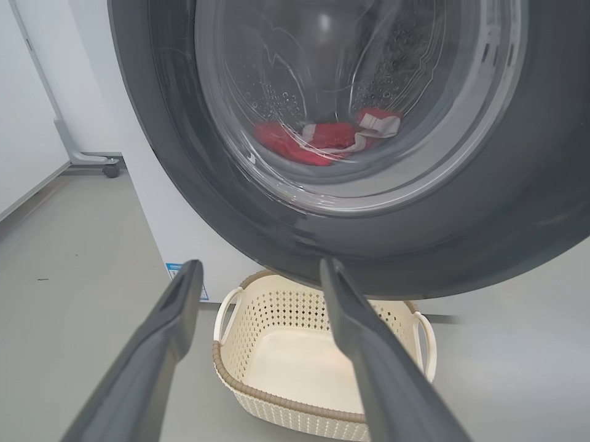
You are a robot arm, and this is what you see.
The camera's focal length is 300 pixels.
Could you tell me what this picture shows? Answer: A gripper is in front of a front-loading washing machine with red and white fabric behind its round door, and an empty cream basket sits on the grey floor below.
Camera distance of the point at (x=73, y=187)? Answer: ~91.5 cm.
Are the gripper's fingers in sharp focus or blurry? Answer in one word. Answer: Blurry
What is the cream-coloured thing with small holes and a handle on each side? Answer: It is an empty laundry basket sitting on the floor.
